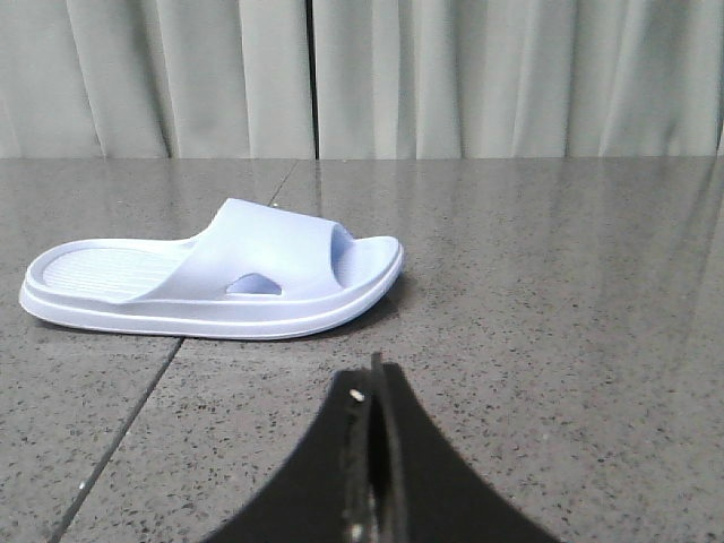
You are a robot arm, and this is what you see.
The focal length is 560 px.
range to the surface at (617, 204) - 55.1 cm.
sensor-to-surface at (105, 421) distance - 25.9 cm.
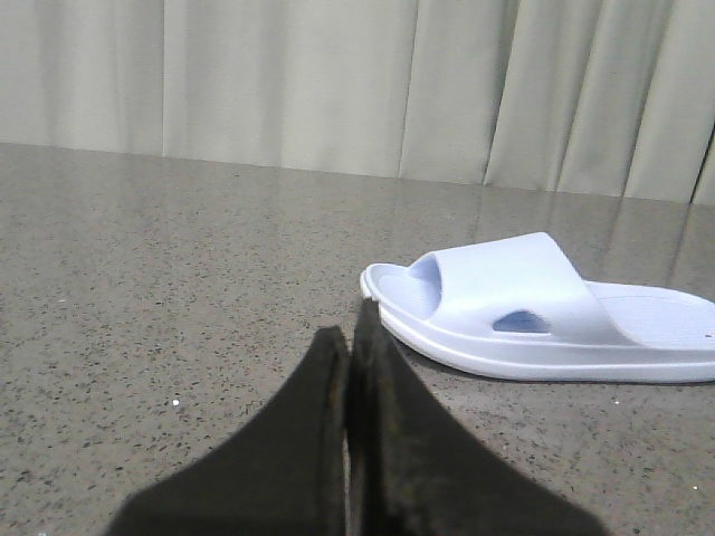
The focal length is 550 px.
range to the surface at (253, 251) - 45.3 cm.
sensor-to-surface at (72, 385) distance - 26.6 cm.
